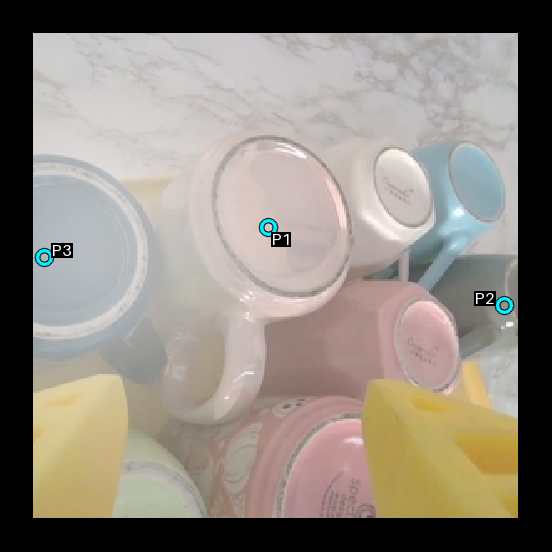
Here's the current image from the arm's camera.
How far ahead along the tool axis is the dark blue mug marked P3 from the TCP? ~8.7 centimetres.
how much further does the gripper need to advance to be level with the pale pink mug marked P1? ~10.8 centimetres.
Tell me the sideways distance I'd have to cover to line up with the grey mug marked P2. Right 15.9 centimetres.
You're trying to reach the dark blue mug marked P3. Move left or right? Left.
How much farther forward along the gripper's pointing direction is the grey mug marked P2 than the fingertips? ~17.3 centimetres.
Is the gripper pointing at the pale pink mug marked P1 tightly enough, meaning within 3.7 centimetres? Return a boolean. True
